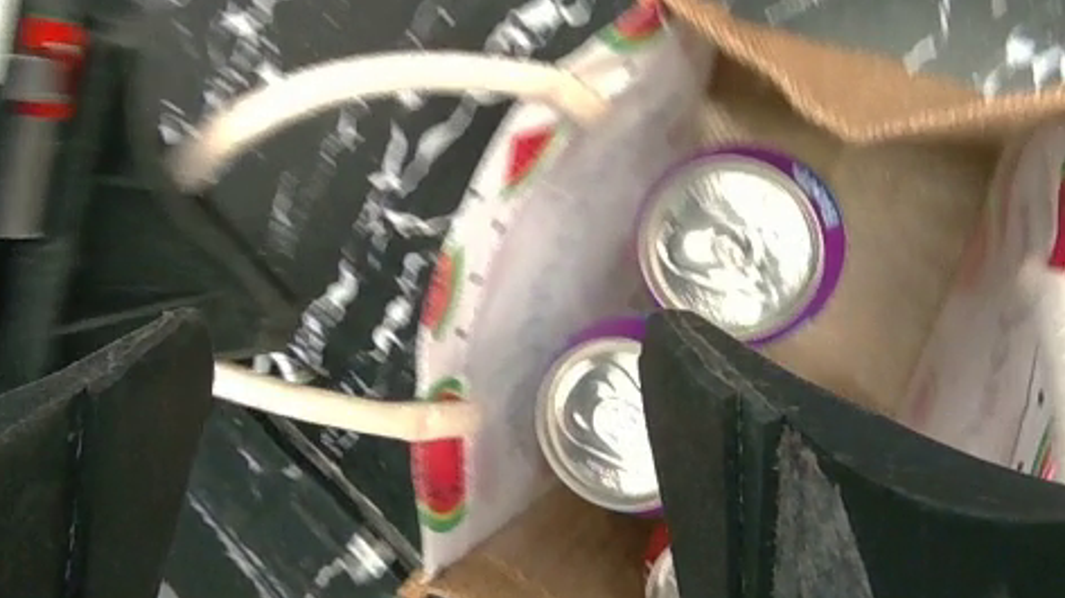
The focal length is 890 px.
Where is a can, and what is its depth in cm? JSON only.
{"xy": [741, 226], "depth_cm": 26.7}
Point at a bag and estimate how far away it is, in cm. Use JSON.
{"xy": [957, 183], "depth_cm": 34.2}
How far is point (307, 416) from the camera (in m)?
0.262
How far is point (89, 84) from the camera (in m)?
0.179
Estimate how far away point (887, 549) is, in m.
0.066
